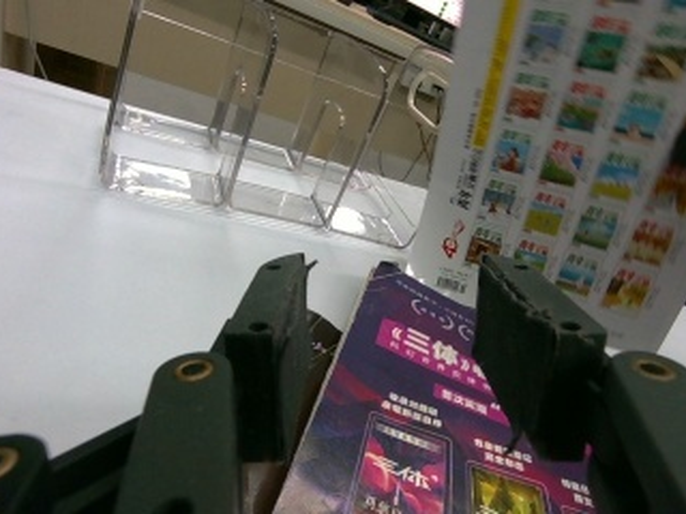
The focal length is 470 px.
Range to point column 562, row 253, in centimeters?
31.5 cm

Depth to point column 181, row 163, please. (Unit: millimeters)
364 mm

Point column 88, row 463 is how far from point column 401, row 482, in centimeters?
14.9 cm

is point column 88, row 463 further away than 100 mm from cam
no

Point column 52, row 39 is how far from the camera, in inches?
52.8 in

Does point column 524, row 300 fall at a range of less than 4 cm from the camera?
no

